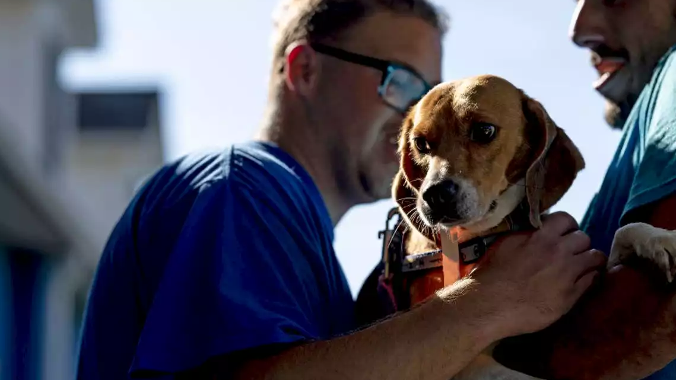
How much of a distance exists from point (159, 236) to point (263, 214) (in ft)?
0.82

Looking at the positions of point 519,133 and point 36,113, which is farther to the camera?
point 36,113

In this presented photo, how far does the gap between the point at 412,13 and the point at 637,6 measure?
0.89 metres

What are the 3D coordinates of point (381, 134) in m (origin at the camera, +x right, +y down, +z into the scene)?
(0.13, -0.17, 3.54)

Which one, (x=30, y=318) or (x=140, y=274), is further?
(x=30, y=318)

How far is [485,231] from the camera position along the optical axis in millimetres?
2658

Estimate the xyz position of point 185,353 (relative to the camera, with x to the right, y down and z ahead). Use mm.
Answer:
(-317, 340, 2416)

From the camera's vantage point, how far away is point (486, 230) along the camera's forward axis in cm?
266

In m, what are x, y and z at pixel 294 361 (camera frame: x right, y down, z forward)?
(-0.09, 0.35, 2.37)

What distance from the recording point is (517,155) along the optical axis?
2648 millimetres

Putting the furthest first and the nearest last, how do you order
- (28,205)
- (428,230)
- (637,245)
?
(28,205) > (428,230) > (637,245)

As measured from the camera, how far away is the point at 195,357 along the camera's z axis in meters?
2.41

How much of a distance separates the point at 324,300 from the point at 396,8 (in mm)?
1149

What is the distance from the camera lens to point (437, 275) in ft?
8.82

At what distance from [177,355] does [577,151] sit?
1018 millimetres

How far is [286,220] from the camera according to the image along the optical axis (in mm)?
2642

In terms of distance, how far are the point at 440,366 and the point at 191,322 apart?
53 centimetres

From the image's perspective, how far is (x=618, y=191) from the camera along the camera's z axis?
2.61 m

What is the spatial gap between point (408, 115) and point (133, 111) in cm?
1540

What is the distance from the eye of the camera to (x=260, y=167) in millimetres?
2745

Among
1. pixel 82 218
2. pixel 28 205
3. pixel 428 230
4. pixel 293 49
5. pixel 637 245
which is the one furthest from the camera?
pixel 82 218

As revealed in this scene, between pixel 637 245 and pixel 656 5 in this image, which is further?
pixel 656 5

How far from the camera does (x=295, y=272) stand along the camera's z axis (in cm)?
257
